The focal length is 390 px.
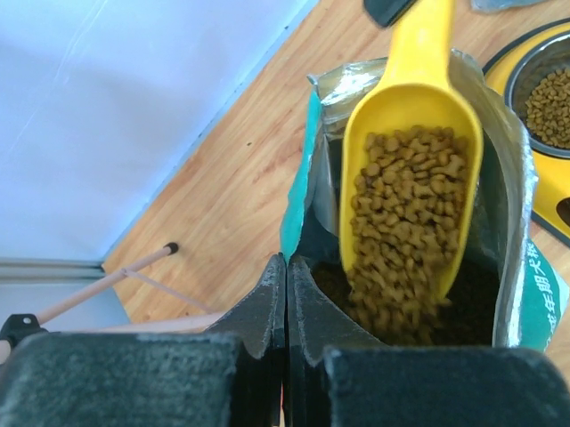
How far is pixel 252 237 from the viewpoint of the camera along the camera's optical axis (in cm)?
58.1

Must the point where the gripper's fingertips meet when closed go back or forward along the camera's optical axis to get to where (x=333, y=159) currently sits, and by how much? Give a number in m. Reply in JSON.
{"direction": "forward", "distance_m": 0.035}

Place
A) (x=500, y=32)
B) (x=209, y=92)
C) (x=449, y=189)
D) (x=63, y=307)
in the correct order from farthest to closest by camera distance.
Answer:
(x=209, y=92), (x=500, y=32), (x=63, y=307), (x=449, y=189)

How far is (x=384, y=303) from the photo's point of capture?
16.2 cm

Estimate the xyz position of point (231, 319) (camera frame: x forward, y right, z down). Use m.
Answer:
(0.085, -0.012, 0.024)

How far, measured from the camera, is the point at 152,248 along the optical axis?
2.224 ft

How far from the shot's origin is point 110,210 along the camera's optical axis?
68.3 cm

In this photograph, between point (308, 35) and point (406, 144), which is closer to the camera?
point (406, 144)

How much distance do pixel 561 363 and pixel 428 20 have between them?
1.321 ft

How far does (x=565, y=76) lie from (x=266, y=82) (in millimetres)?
394

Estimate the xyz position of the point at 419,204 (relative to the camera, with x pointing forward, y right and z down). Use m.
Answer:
(0.157, 0.055, -0.004)

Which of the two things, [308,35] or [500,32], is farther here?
[308,35]

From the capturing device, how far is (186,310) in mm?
624

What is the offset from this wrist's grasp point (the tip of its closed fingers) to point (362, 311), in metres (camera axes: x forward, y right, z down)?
(0.015, 0.032, 0.023)

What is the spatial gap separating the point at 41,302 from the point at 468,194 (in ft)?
2.270

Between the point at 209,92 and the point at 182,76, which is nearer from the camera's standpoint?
the point at 182,76

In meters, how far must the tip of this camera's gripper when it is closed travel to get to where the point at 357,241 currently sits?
0.039

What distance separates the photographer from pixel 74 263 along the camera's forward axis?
2.347 ft

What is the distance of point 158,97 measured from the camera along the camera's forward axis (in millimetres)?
576

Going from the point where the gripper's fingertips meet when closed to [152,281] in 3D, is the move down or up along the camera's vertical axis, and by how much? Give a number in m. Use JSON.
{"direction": "down", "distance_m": 0.095}

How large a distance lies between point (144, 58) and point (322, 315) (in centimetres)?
52.6

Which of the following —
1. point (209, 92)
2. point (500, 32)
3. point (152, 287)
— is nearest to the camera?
point (500, 32)

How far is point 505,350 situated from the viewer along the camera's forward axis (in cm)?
3.4

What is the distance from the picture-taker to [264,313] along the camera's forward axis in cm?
8.9

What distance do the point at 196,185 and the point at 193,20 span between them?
0.251 metres

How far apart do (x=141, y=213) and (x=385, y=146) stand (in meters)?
0.625

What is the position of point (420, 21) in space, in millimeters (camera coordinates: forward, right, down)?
(138, 49, -70)
